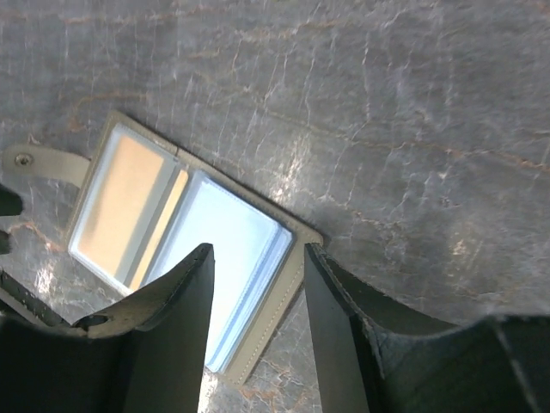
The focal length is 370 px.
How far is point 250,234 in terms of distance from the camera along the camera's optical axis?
0.641 feet

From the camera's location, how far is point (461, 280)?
0.556 ft

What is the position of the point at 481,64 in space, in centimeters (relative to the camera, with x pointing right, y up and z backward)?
(9.0, 6.2, -16.3)

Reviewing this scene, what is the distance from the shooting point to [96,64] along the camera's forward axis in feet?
0.80

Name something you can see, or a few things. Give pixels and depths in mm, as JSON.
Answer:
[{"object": "blue card", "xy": [226, 237], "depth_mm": 201}]

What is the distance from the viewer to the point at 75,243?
0.25 metres

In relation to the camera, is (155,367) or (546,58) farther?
(546,58)

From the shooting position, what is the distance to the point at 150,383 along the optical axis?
0.215 feet

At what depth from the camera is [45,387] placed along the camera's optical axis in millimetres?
40

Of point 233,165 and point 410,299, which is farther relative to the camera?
point 233,165

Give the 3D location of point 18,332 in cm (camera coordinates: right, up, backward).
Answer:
(-2.5, -1.2, -3.5)

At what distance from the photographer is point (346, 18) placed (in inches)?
7.22

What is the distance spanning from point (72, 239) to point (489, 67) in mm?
259

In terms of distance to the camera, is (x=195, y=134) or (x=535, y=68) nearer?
(x=535, y=68)

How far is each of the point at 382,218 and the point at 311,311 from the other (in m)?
0.07

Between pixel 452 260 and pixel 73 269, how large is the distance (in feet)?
0.80

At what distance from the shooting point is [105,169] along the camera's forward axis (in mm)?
236

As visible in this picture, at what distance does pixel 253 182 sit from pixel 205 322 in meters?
0.10
